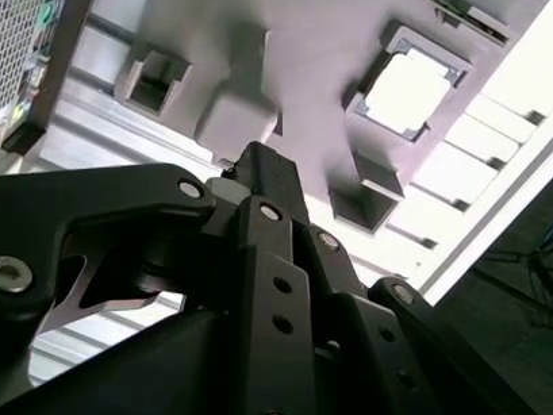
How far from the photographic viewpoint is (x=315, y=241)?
0.128m

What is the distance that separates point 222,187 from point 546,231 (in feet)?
4.861

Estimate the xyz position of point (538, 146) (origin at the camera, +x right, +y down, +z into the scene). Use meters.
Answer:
(0.185, -0.043, 0.395)

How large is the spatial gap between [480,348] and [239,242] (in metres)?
1.681

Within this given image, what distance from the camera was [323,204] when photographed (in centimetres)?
41.6

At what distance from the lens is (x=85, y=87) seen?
14.38 inches

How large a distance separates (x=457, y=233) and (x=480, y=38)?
154 mm

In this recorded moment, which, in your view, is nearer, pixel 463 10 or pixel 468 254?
pixel 463 10

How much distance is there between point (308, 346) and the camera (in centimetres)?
8.5

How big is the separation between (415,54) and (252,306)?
29.2cm

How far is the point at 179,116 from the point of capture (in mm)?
373

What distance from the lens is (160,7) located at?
0.335 meters

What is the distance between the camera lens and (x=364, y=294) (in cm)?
11.9

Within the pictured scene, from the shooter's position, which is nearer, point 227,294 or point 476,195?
point 227,294

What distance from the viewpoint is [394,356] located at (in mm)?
94

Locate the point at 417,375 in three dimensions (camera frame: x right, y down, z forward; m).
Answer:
(0.023, 0.028, 0.092)

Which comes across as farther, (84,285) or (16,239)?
(84,285)

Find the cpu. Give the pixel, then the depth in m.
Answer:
(407, 93), 0.351 m
